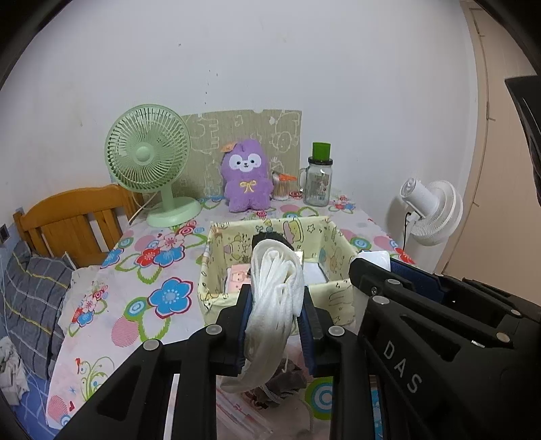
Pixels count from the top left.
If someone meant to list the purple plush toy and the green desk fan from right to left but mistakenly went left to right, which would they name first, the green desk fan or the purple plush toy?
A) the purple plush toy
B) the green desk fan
B
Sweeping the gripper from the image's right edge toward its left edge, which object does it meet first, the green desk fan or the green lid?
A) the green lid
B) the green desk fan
A
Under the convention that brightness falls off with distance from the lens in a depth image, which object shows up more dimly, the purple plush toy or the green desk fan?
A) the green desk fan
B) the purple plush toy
B
